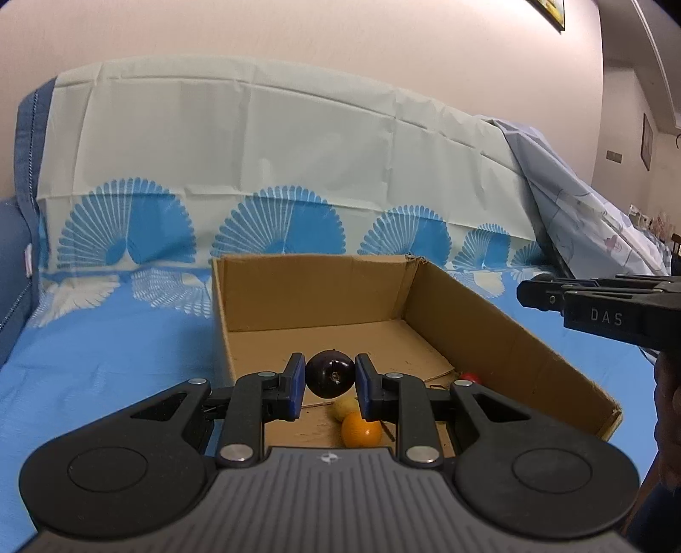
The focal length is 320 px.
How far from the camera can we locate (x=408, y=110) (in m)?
0.641

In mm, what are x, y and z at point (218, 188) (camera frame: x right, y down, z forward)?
(-200, -169, 515)

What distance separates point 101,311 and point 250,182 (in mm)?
338

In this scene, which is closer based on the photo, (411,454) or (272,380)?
(411,454)

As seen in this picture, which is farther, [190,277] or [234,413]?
[190,277]

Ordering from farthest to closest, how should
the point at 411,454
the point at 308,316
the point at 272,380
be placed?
the point at 308,316, the point at 272,380, the point at 411,454

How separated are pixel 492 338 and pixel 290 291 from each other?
9.65 inches

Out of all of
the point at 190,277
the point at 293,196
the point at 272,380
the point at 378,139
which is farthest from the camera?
the point at 378,139

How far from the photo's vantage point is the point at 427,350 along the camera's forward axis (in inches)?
15.75

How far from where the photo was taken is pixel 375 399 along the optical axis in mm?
99

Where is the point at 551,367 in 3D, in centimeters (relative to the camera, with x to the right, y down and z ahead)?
(21.5, 8.1, 24.9)

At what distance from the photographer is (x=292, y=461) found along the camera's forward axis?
5.8 cm

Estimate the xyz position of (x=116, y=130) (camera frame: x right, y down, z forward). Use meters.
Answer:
(-0.372, -0.265, 0.406)

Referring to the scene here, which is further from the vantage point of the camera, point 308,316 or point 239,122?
point 239,122

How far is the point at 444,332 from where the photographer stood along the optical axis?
1.288ft

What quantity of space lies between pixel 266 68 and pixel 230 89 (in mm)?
87

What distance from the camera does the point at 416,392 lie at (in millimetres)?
93

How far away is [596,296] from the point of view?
0.112 m

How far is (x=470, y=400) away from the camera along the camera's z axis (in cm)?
8.4

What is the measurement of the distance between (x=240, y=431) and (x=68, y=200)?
560 mm

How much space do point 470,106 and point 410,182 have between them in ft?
1.636

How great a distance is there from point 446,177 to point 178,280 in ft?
2.127

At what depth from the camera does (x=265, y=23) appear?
550 mm
